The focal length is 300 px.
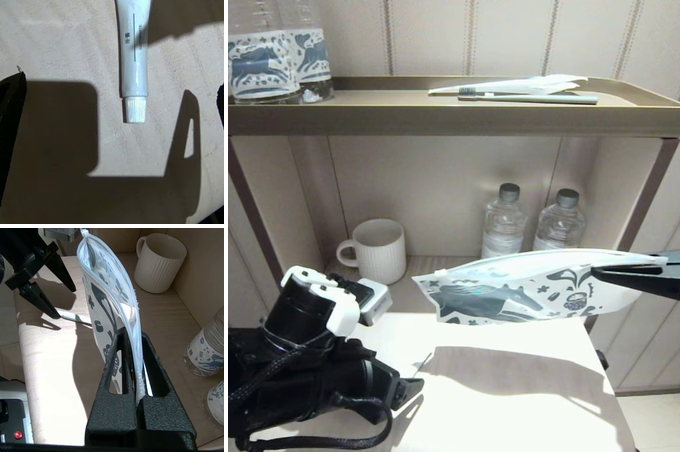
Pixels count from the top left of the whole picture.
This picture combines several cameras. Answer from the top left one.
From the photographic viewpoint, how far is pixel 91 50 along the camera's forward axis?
0.466 ft

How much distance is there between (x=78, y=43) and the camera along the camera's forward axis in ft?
0.462

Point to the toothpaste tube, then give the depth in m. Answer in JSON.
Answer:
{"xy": [133, 49], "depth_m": 0.145}

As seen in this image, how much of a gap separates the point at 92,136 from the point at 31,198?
39 mm

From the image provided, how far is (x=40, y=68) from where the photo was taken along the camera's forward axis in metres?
0.137

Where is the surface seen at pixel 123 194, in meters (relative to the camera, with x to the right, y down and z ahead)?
(0.005, 0.039, 0.148)

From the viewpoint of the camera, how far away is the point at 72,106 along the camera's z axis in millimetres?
141

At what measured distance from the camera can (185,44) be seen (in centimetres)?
15.2

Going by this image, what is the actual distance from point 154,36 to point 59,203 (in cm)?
9.1

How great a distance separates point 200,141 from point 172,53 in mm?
46

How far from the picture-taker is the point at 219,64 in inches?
6.14

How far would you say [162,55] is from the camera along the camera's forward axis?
0.490ft

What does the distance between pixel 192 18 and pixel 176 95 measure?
40mm

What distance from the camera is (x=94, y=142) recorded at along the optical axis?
0.143m

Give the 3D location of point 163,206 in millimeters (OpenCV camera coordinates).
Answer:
(25, 47, 154)
